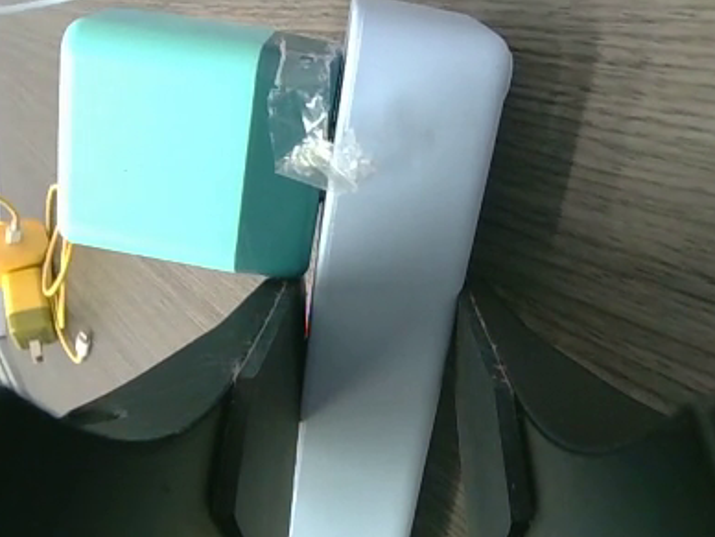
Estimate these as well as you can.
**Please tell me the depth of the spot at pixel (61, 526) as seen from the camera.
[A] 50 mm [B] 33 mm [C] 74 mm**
[A] 50 mm

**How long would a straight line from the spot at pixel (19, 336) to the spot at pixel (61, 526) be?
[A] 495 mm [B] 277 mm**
[A] 495 mm

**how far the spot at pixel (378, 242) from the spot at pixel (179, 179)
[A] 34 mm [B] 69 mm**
[A] 34 mm

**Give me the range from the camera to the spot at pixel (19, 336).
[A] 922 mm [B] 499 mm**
[B] 499 mm

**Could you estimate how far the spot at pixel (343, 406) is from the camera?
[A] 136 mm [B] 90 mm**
[A] 136 mm

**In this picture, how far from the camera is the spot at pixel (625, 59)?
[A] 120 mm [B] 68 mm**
[A] 120 mm

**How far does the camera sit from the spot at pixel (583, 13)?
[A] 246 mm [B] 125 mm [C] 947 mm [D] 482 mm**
[B] 125 mm

